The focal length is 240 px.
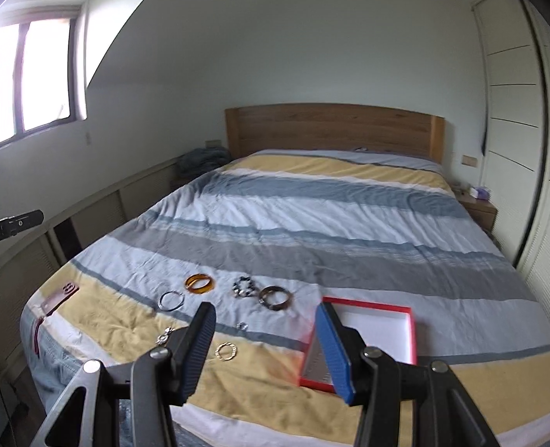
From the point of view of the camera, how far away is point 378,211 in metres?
0.967

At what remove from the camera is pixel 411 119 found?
5.002 ft

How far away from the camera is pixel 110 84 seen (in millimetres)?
1169

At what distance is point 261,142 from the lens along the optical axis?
6.511ft

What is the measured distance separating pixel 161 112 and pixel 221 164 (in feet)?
2.407

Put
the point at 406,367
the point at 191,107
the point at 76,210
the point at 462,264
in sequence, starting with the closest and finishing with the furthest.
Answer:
1. the point at 406,367
2. the point at 462,264
3. the point at 76,210
4. the point at 191,107

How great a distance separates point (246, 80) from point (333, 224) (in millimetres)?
1641

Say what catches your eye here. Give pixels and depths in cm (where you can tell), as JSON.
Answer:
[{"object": "red-edged white box", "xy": [376, 329], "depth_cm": 43.6}, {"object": "pink phone case", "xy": [60, 295]}, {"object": "gold chain bracelet", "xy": [227, 351]}, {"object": "small ring", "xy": [243, 325]}, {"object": "dark beaded bracelet", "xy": [243, 287]}, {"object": "wooden headboard", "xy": [333, 128], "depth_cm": 176.1}]

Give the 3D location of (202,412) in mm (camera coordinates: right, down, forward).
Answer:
(-116, 306, 284)

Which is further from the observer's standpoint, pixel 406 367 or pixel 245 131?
pixel 245 131

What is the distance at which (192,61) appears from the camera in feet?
6.043

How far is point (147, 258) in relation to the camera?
0.703 meters

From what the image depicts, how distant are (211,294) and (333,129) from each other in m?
1.641

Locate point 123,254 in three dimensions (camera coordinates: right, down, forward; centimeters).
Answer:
(-53.2, 9.7, 71.4)

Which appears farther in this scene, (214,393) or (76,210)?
(76,210)

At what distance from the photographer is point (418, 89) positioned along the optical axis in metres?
1.437

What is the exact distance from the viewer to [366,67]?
59.22 inches

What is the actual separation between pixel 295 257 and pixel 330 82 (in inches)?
63.60
